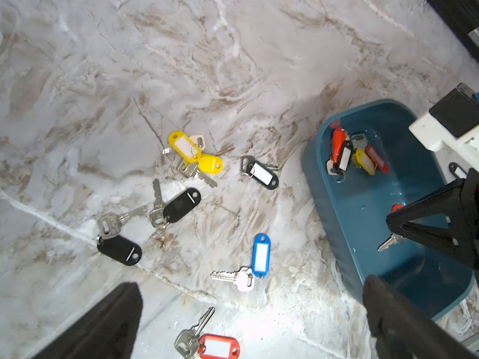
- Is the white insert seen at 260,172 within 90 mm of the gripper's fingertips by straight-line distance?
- no
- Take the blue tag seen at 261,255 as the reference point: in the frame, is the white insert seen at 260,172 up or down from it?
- up
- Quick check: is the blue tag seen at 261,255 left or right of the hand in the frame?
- right
